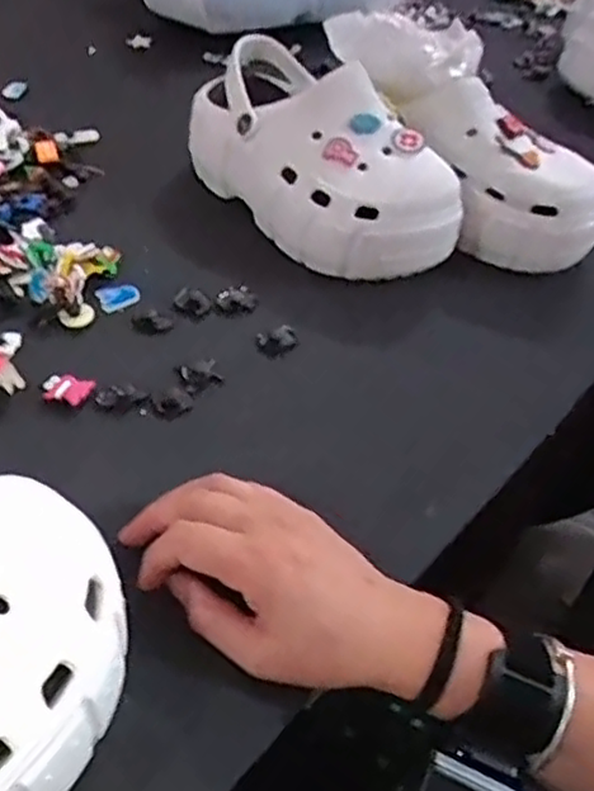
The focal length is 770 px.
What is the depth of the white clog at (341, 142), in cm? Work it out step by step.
Endpoints: (226, 63), (450, 254)
True span ≈ 22.9 cm
Span in pixels = √((450 − 226)² + (254 − 63)²) = 294 px
Distance = focal length × true span ÷ span in pixels = 770 × 22.9 ÷ 294 = 60.0 cm
